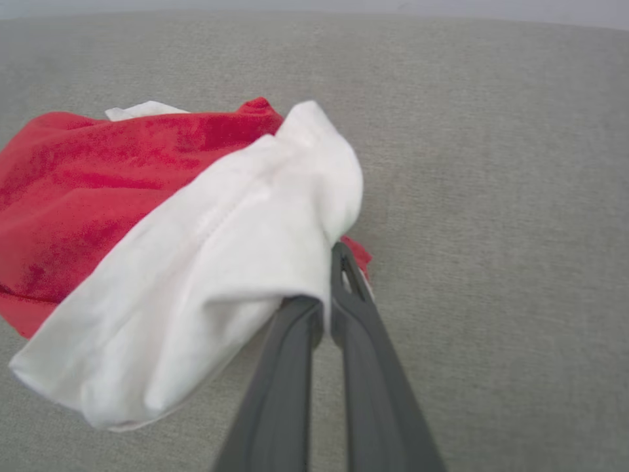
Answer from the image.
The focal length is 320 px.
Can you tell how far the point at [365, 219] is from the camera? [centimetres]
21.2cm
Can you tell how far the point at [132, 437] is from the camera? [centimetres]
18.5cm
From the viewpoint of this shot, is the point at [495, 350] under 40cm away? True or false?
true
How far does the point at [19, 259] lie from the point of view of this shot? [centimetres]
15.8cm
